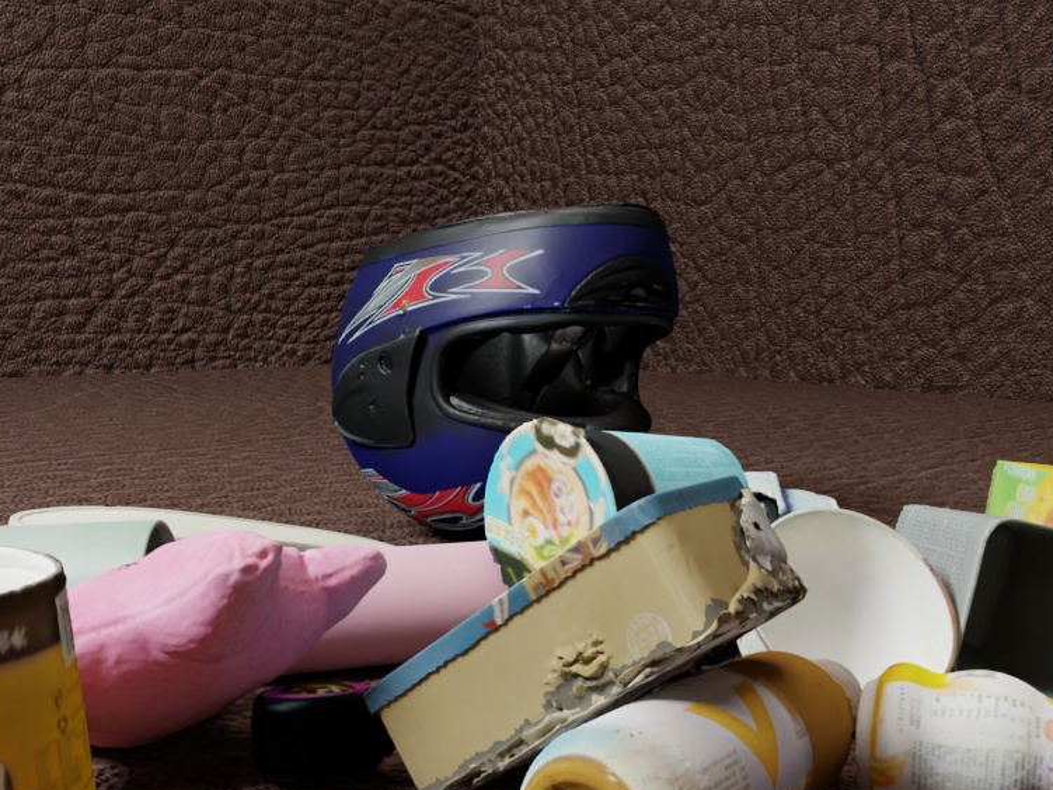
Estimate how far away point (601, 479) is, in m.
0.645
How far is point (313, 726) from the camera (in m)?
0.526
